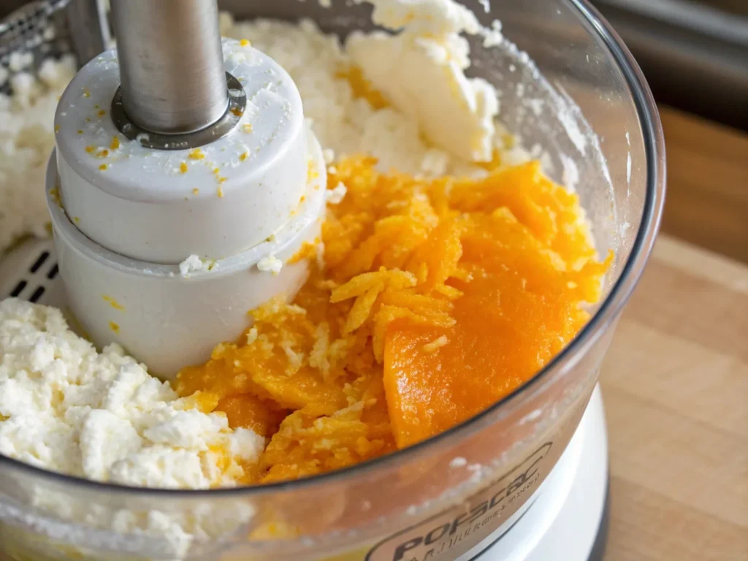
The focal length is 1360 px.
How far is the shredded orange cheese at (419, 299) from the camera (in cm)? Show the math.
Edge pixels: (243, 480), (584, 214)
True size ≈ 9.0 cm
Size in the image = √((584 − 243)² + (480 − 214)²) = 432 px
Depth = focal length × true size / size in the image = 1360 × 9.0 / 432 = 28.3 cm
